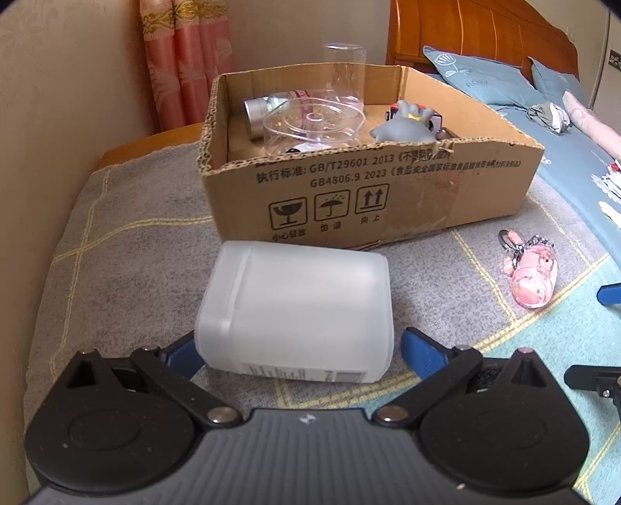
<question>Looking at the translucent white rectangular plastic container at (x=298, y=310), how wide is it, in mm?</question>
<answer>82 millimeters</answer>
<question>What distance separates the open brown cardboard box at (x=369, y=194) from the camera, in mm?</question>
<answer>153 millimeters</answer>
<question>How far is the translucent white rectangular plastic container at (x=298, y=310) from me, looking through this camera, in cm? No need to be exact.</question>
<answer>12 centimeters</answer>
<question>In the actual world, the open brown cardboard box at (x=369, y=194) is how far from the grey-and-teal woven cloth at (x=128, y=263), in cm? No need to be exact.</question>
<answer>17 centimeters</answer>
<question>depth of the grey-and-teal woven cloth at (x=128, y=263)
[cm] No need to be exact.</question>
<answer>18 centimeters</answer>
